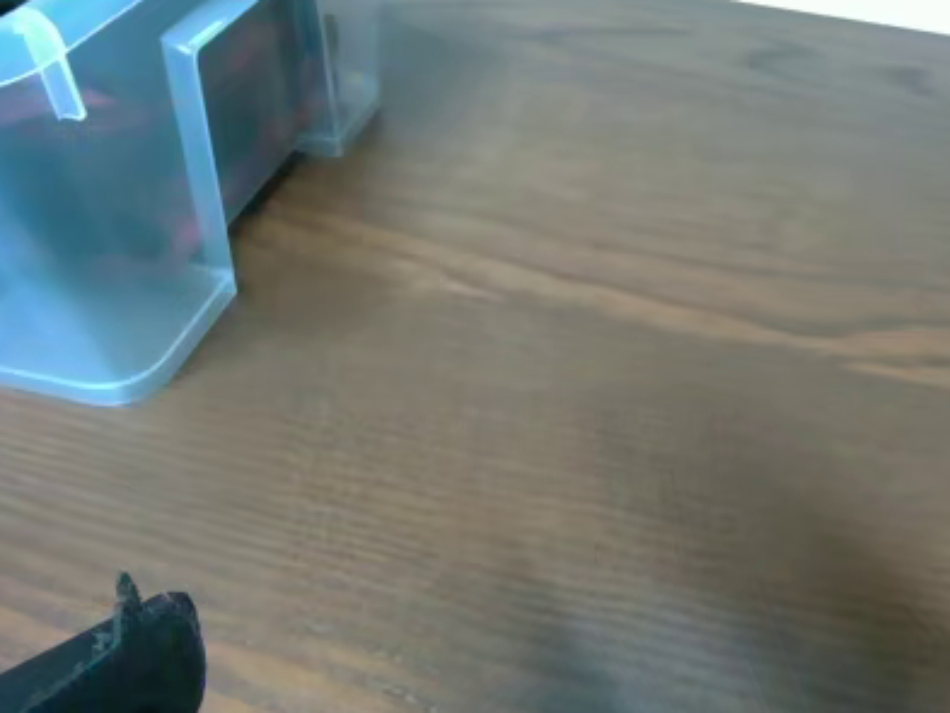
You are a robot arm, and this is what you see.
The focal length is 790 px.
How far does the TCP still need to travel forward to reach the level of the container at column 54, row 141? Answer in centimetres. 14.6 centimetres
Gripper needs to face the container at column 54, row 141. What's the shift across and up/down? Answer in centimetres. left 14.6 centimetres; up 4.2 centimetres
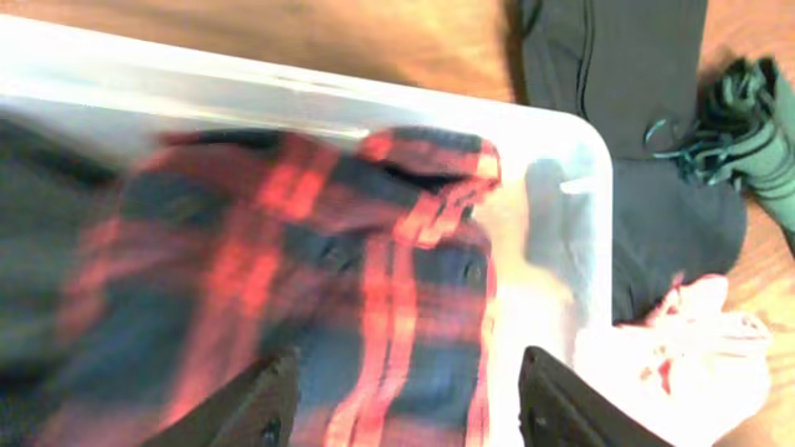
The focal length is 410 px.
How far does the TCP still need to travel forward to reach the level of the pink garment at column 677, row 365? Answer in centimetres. 17.7 centimetres
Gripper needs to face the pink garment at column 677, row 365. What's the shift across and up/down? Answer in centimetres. right 23.2 centimetres; down 18.0 centimetres
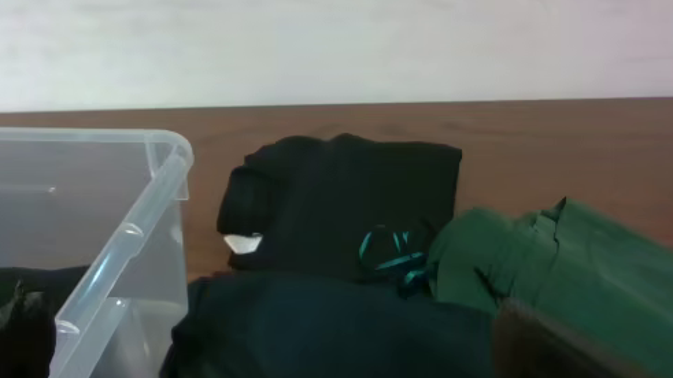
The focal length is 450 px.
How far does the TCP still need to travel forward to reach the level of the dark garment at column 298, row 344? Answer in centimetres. 10.8 centimetres
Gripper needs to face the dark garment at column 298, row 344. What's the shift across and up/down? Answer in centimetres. right 1.4 centimetres; down 11.6 centimetres
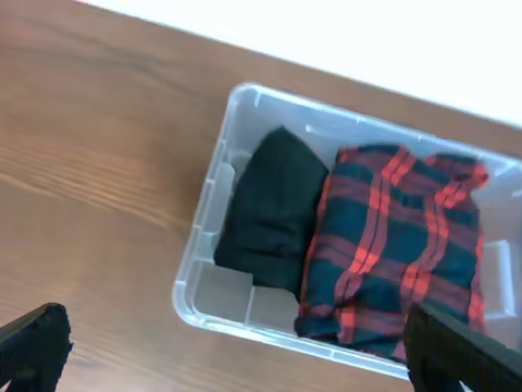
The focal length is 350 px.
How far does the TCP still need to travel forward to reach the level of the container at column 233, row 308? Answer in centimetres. 27.0 centimetres
